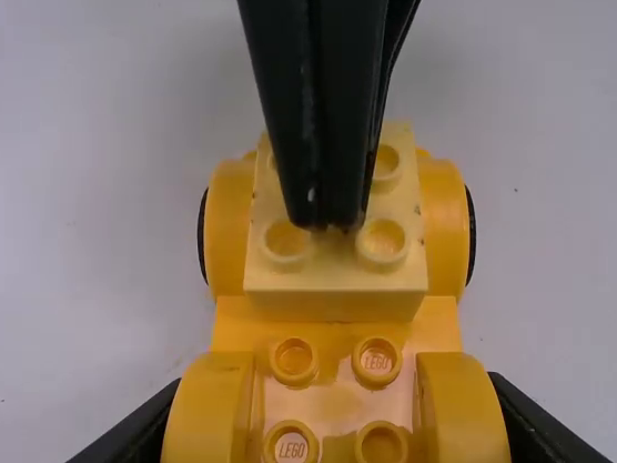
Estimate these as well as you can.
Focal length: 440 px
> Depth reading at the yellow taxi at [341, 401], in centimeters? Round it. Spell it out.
Eight centimetres.
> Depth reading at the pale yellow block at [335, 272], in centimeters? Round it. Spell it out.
Seven centimetres.
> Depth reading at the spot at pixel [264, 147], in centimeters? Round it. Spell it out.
Nine centimetres.
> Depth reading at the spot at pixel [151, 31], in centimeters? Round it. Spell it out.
Seventeen centimetres.
